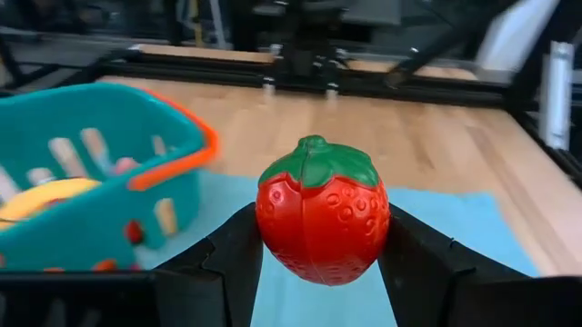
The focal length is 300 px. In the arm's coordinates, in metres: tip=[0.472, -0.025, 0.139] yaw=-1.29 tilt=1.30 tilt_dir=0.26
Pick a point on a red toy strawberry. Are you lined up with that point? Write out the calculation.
Red toy strawberry: at (320, 216)
Where the gripper would land if it went straight down: (320, 218)
Error right in the picture ≈ -0.004 m
Error up in the picture ≈ -0.022 m
Picture right, in the arm's axes = (cos(yaw), sin(yaw)) = (cos(-1.29), sin(-1.29)) = (0.277, -0.961)
Picture up, in the arm's axes = (-sin(yaw), cos(yaw)) = (0.961, 0.277)
Move = error right × picture right + error up × picture up = -0.004 × (0.277, -0.961) + (-0.022) × (0.961, 0.277) = (-0.022, -0.002) m
Goal = tip + move = (0.472, -0.025) + (-0.022, -0.002) = (0.450, -0.027) m
Distance to move = √((-0.022)² + (-0.002)²) = 0.022 m
Lined up (within 0.02 m)? 0.022 ≥ 0.02, so no
